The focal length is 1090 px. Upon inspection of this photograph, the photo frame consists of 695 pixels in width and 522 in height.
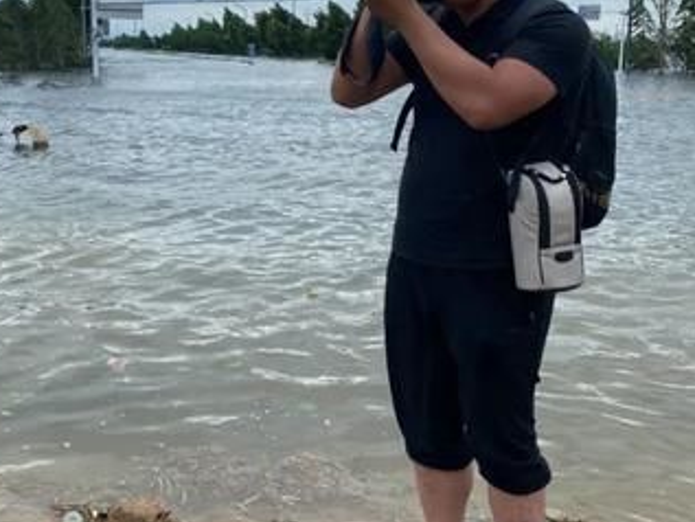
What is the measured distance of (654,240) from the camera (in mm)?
10208

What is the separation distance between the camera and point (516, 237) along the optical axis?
8.91 ft

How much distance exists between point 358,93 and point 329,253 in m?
6.06

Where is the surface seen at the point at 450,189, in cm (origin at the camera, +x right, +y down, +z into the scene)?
(26, -18, 284)

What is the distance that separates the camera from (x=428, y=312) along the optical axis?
115 inches

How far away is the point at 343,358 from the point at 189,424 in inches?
50.9

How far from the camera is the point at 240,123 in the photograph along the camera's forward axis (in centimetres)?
2467

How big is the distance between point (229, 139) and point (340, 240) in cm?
1132

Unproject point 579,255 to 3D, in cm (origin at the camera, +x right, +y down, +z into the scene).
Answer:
(57, -2, 276)

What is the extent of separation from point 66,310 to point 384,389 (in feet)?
7.90

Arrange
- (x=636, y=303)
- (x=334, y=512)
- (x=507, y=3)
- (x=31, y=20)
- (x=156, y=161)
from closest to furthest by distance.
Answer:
(x=507, y=3) < (x=334, y=512) < (x=636, y=303) < (x=156, y=161) < (x=31, y=20)

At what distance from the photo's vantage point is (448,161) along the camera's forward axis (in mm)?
2847

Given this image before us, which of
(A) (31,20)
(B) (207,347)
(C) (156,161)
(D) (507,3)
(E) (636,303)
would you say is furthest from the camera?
(A) (31,20)

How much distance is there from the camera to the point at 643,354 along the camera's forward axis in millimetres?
6517

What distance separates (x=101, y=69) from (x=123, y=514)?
59.9 metres

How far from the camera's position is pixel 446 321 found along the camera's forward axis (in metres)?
2.87

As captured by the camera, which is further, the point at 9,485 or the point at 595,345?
the point at 595,345

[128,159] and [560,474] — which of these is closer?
[560,474]

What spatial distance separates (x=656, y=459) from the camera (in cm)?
503

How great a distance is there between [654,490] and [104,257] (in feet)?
17.4

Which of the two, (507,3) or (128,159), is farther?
(128,159)

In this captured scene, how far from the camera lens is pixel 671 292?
8104mm

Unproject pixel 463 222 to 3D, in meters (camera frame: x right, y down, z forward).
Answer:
(0.29, -0.10, 2.81)
